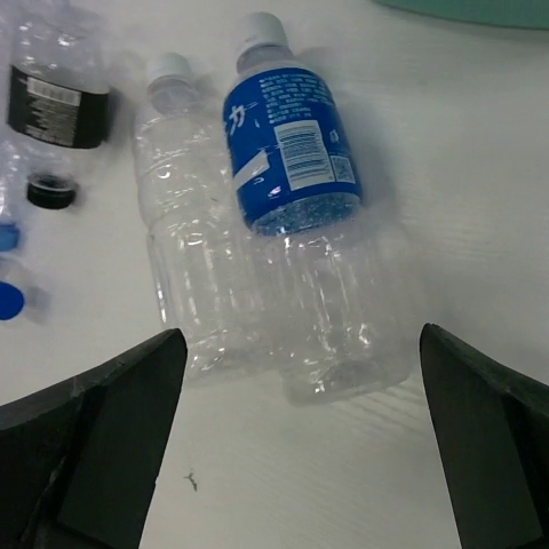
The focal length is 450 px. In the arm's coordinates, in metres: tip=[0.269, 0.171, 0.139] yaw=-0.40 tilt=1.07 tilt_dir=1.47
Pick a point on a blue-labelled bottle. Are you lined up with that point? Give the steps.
Blue-labelled bottle: at (294, 195)
Where the gripper would land if it went straight down: (404, 332)
Gap right in the picture: about -0.029 m
Gap up in the picture: about 0.064 m
Picture right, in the arm's axes = (cos(yaw), sin(yaw)) = (cos(-0.40), sin(-0.40)) = (0.921, -0.389)
Picture up, in the arm's axes = (-sin(yaw), cos(yaw)) = (0.389, 0.921)
Move = gap right * picture right + gap up * picture up = -0.029 * (0.921, -0.389) + 0.064 * (0.389, 0.921) = (-0.002, 0.070) m
Target = tip + move = (0.269, 0.171) + (-0.002, 0.070) = (0.267, 0.241) m
Length of the move = sqrt((-0.002)^2 + 0.070^2) = 0.070 m
Lined up (within 0.02 m)? 0.070 >= 0.02, so no
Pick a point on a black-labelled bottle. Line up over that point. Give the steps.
Black-labelled bottle: at (47, 109)
Where the gripper would land if it went straight down: (404, 332)
Gap right in the picture: about -0.220 m
Gap up in the picture: about 0.152 m
Picture right, in the arm's axes = (cos(yaw), sin(yaw)) = (cos(-0.40), sin(-0.40)) = (0.921, -0.389)
Picture up, in the arm's axes = (-sin(yaw), cos(yaw)) = (0.389, 0.921)
Move = gap right * picture right + gap up * picture up = -0.220 * (0.921, -0.389) + 0.152 * (0.389, 0.921) = (-0.143, 0.226) m
Target = tip + move = (0.269, 0.171) + (-0.143, 0.226) = (0.126, 0.397) m
Length of the move = sqrt((-0.143)^2 + 0.226^2) = 0.267 m
Lined up to begin with (within 0.02 m)? 0.267 >= 0.02, so no
